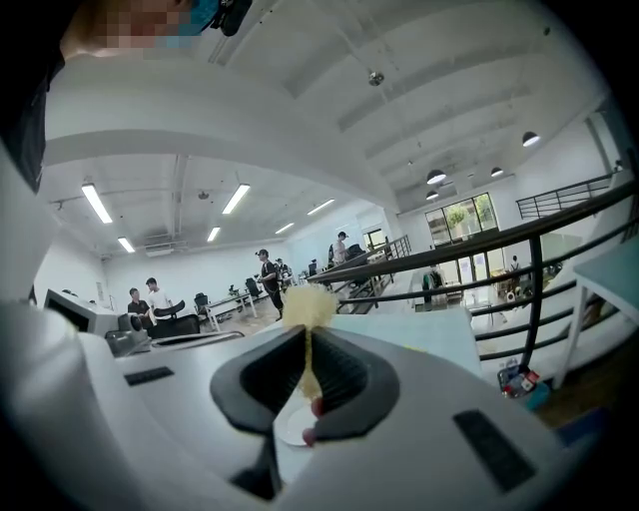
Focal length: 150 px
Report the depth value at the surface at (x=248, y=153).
1.096 metres

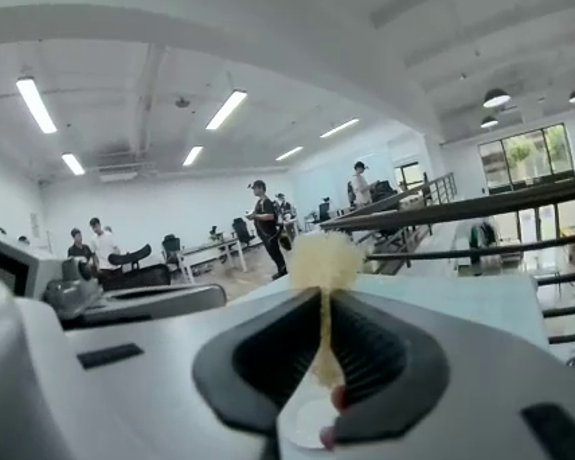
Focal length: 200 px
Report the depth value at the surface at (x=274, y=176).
5.798 metres

